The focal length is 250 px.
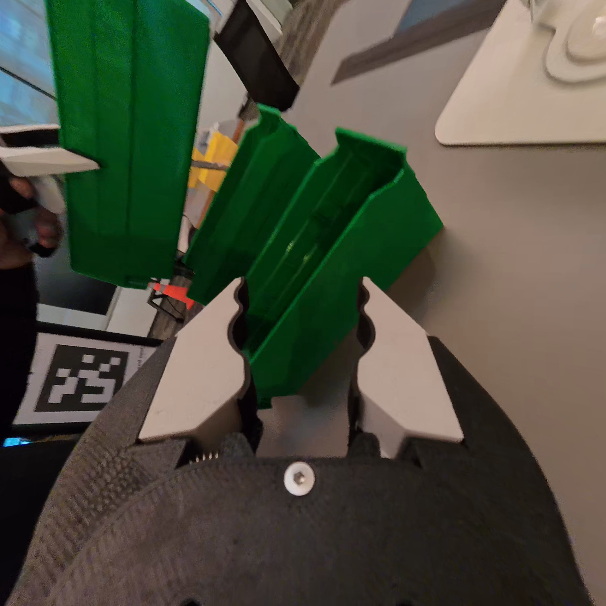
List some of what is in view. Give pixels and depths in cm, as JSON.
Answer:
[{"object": "black-and-white marker board", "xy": [81, 376], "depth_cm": 61.4}]

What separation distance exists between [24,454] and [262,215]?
419 millimetres

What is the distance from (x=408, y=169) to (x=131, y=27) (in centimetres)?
23.9

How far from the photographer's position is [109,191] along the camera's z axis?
259 mm

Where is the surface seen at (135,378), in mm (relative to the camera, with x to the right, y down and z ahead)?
(-49, 22, 74)

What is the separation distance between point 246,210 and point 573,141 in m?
0.32

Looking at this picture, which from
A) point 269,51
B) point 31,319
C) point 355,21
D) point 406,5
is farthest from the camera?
point 269,51

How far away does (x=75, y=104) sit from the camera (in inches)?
8.43

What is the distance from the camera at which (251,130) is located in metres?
0.33

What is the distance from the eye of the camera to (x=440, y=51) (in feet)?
0.99

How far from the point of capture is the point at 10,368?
1.105 ft

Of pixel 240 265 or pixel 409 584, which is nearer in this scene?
pixel 409 584

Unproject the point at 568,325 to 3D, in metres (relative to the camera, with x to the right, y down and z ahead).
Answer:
(0.170, 0.015, 0.163)

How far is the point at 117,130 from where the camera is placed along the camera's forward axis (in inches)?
9.12

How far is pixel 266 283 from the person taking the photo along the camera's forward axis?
0.32 meters

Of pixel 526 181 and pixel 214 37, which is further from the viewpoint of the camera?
pixel 214 37

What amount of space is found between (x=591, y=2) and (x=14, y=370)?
69.8cm

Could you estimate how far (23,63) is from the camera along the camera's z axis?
3.14 meters
